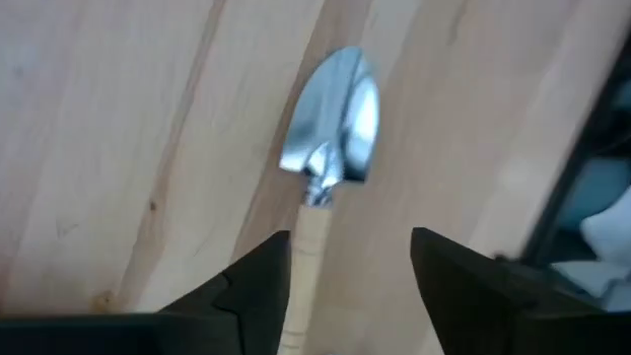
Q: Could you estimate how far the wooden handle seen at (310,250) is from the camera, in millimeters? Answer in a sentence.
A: In this image, the depth of the wooden handle seen at (310,250) is roughly 173 mm.
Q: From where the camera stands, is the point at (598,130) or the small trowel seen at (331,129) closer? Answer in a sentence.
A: Between the point at (598,130) and the small trowel seen at (331,129), the one that comes first in depth is the small trowel seen at (331,129).
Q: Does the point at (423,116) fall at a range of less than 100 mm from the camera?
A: no
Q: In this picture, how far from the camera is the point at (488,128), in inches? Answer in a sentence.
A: The point at (488,128) appears at a camera distance of 7.7 in.
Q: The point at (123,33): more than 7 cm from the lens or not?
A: yes
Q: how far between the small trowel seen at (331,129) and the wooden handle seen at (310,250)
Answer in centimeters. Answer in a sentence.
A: In the real scene, the small trowel seen at (331,129) and the wooden handle seen at (310,250) are separated by 6.4 cm, point to point.
